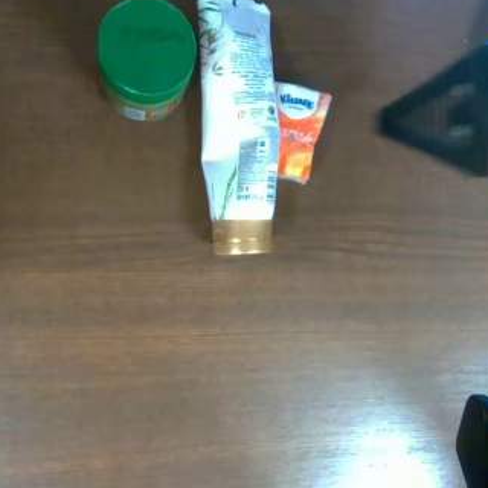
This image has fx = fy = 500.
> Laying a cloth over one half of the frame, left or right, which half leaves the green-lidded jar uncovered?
right
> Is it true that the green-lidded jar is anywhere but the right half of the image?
yes
